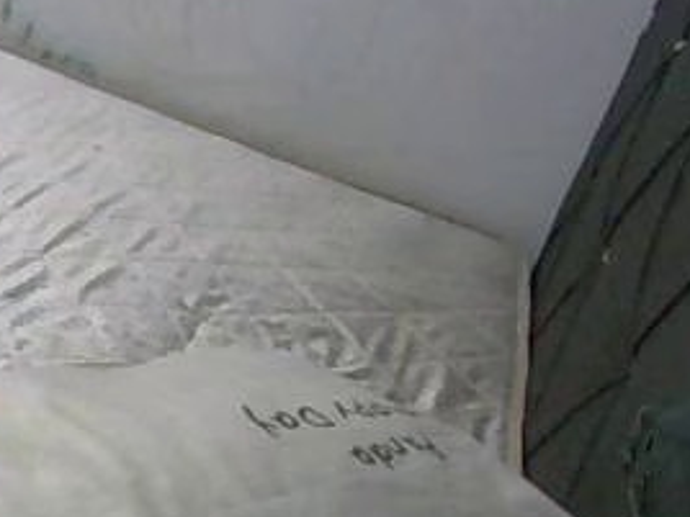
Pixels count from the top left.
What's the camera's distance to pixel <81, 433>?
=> about 51.8 centimeters
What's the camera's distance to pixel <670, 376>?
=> about 68.0 centimeters
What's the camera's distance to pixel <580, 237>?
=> about 120.9 centimeters
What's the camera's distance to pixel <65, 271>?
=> about 102.7 centimeters
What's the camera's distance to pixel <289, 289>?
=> about 116.7 centimeters
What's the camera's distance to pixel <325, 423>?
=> about 61.0 centimeters
